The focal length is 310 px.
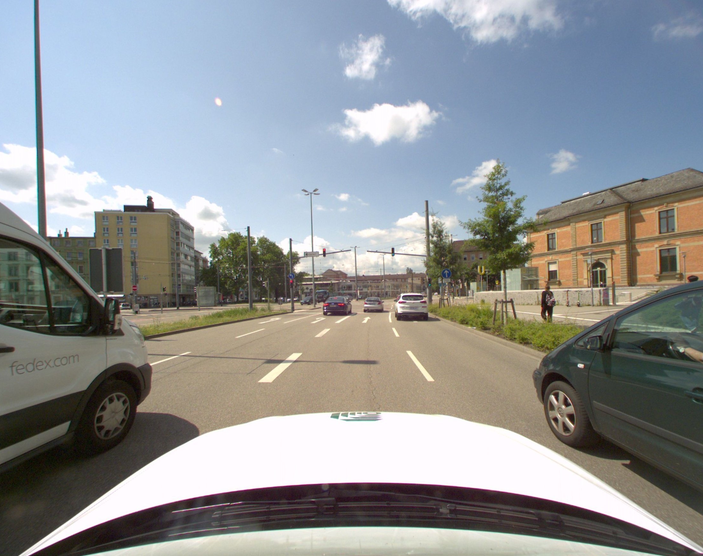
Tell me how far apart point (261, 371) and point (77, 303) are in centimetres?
377

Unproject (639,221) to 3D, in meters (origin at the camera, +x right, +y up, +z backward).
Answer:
(32.55, 6.28, -35.39)

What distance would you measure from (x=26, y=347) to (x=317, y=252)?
29109 mm

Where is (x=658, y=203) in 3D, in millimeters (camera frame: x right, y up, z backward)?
(33105, 7874, -33908)

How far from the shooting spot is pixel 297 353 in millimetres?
8250

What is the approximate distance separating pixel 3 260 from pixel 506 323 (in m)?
12.3

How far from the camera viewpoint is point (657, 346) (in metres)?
2.27

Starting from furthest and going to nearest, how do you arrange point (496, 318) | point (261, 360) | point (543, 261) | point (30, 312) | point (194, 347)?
point (543, 261), point (496, 318), point (194, 347), point (261, 360), point (30, 312)

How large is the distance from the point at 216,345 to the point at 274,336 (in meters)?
2.40

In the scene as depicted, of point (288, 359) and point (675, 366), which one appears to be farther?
point (288, 359)

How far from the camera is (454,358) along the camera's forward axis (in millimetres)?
7377

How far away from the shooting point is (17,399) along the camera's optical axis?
2215 mm

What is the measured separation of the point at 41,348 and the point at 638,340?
15.4ft

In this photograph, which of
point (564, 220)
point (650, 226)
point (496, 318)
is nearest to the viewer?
point (496, 318)

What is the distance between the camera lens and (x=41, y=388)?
2.38 metres

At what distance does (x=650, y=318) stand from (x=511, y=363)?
4.85 m

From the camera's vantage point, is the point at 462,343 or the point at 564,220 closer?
the point at 462,343

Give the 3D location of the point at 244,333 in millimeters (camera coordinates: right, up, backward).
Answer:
(-4437, -2281, -12706)

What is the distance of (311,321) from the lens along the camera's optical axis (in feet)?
61.0

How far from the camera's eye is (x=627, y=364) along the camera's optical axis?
240 centimetres

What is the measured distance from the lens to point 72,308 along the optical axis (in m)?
2.79

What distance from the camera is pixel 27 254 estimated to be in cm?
242

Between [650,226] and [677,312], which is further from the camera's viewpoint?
[650,226]
